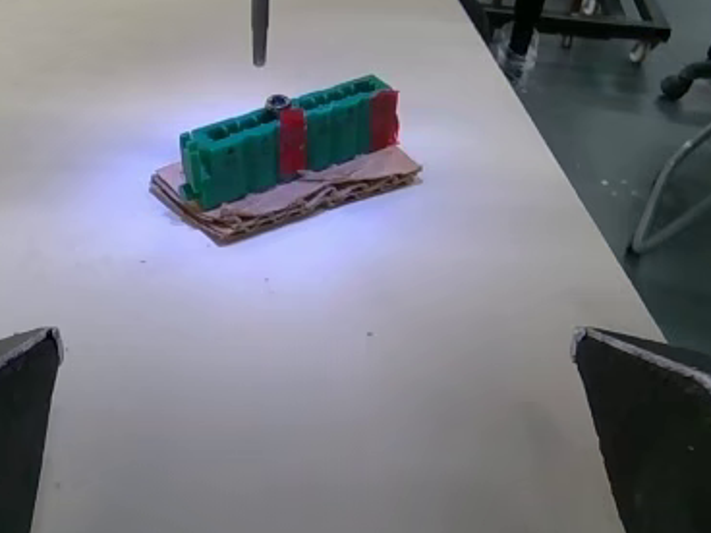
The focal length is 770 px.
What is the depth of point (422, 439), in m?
0.113
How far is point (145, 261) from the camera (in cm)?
14.5
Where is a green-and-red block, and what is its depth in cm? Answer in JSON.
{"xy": [242, 155], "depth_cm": 15.4}
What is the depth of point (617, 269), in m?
0.146
